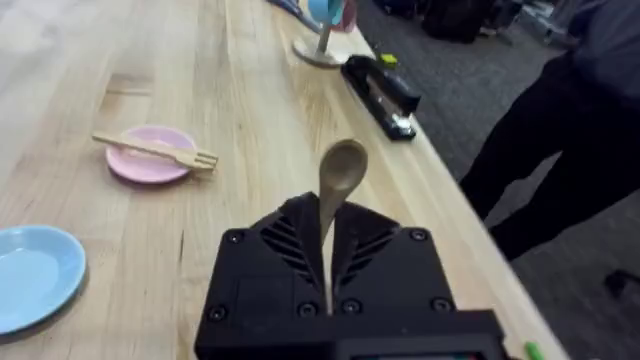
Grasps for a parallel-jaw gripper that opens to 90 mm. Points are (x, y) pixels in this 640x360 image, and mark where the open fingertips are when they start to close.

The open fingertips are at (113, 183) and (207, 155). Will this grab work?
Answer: Yes

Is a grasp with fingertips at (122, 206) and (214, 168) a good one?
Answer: No

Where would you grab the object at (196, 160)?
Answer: [[102, 171], [198, 146]]

